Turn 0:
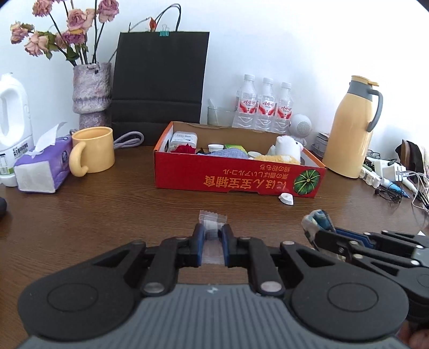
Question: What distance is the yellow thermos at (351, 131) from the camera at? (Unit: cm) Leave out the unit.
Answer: 47.3

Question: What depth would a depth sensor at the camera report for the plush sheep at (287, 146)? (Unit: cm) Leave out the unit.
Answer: 39.9

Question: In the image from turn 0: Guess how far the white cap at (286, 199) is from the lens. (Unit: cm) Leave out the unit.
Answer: 35.5

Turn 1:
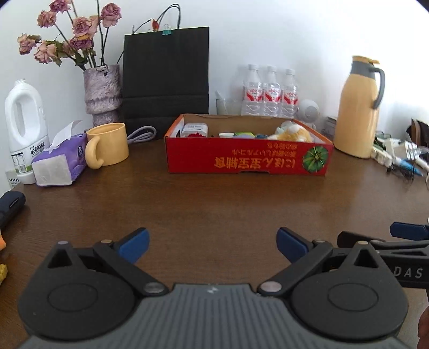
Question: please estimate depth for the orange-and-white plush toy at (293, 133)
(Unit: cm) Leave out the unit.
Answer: 38.6

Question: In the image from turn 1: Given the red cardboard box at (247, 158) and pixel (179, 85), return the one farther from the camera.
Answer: pixel (179, 85)

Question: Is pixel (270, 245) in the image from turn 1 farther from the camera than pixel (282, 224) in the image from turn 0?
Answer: no

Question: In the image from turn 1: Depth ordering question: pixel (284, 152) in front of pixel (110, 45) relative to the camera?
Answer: yes

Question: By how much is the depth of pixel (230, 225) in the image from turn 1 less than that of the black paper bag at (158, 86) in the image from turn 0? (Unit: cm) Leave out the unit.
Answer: 22.5

